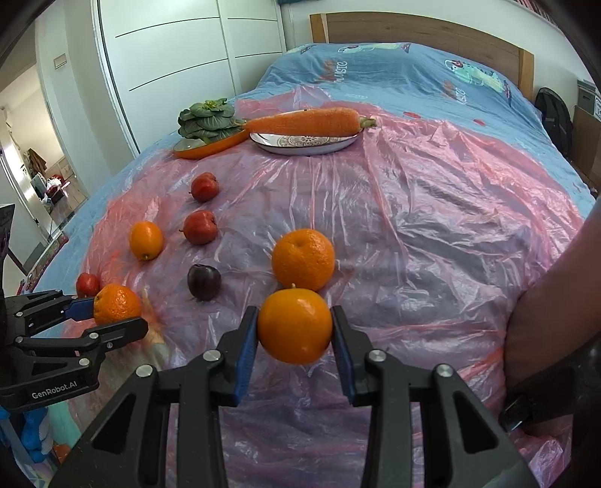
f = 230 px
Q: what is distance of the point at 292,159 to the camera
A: 0.29 m
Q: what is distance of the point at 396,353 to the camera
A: 0.12 m
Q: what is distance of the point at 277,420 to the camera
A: 0.10 m
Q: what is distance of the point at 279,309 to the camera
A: 0.10 m
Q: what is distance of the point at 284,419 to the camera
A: 0.10 m
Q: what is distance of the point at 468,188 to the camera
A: 0.19 m
